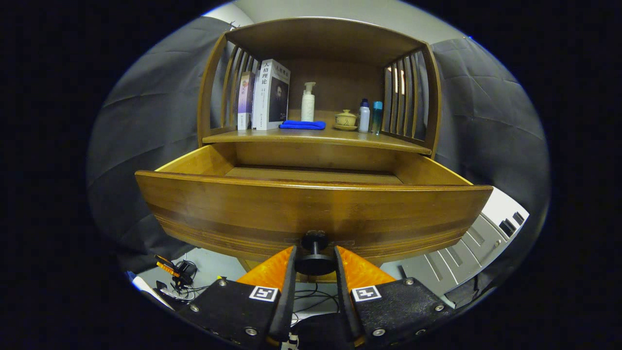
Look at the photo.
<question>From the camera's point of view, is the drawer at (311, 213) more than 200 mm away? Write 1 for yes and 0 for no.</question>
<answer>0</answer>
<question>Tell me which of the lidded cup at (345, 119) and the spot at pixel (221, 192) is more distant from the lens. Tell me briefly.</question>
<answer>The lidded cup at (345, 119) sits farther back.</answer>
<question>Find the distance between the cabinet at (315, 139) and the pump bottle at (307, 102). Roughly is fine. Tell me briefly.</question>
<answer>About 276 mm, straight-line.</answer>
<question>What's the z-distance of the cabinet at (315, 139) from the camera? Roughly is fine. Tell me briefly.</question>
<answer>Approximately 293 mm.</answer>
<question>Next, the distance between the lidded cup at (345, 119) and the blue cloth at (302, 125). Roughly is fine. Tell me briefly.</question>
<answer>My estimate is 145 mm.</answer>
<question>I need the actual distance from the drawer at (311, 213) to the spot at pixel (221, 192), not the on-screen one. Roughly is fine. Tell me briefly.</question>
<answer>About 84 mm apart.</answer>
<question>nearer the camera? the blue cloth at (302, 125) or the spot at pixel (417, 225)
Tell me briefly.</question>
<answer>The spot at pixel (417, 225) is nearer.</answer>
